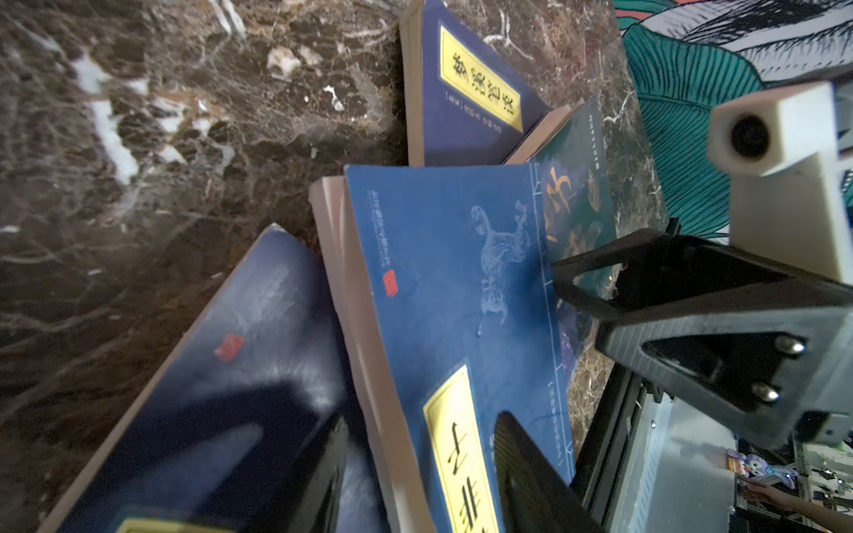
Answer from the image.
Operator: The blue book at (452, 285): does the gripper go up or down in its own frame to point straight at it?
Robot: up
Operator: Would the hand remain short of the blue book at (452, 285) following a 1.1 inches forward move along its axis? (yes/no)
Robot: yes
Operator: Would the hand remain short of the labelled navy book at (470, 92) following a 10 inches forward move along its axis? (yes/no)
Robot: no
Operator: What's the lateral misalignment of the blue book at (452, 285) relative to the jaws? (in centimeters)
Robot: right 1.5 centimeters
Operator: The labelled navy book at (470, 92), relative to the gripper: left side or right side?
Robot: right
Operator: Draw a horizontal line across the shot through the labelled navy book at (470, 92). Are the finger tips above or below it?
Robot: below
